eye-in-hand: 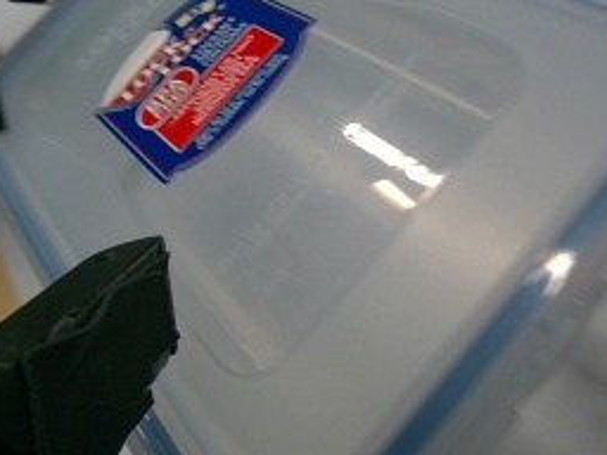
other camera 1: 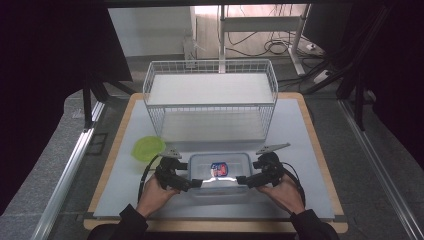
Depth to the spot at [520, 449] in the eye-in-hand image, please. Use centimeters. 12
